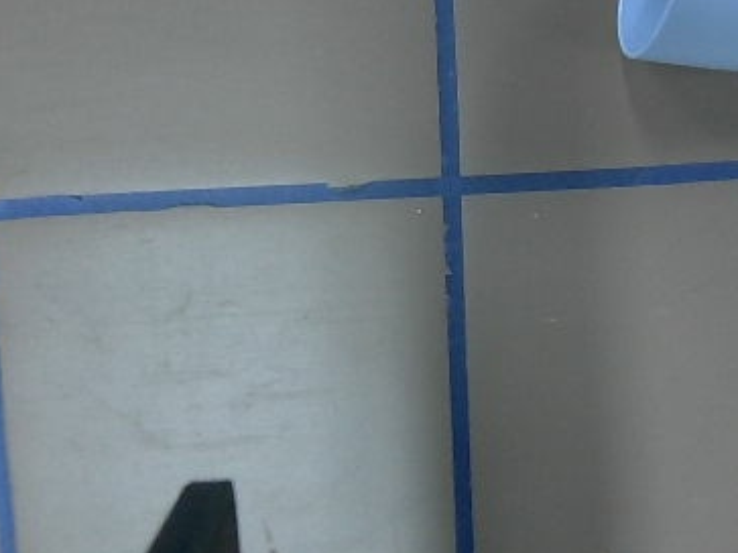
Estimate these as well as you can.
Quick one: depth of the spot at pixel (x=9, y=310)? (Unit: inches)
19.8 inches
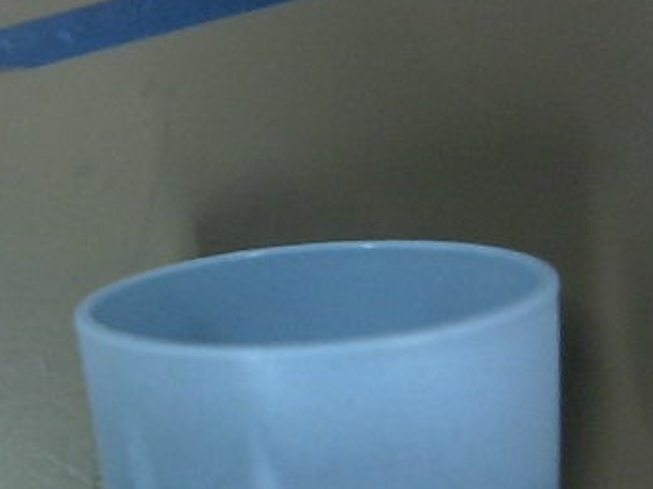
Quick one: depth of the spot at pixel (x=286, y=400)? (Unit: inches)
4.6 inches
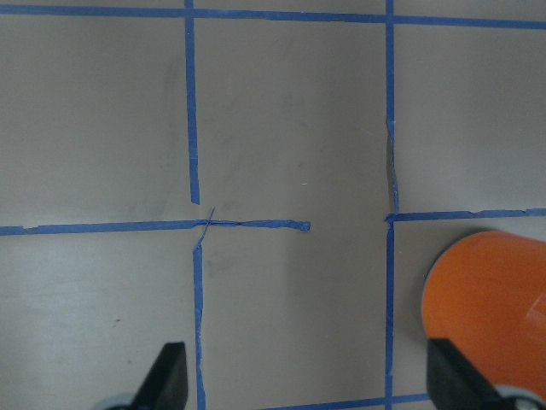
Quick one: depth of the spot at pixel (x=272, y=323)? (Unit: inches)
18.8 inches
